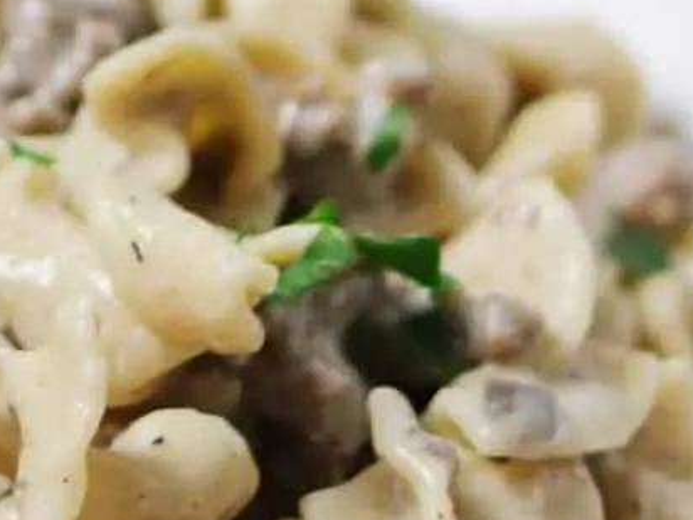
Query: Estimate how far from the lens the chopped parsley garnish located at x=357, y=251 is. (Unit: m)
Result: 0.633
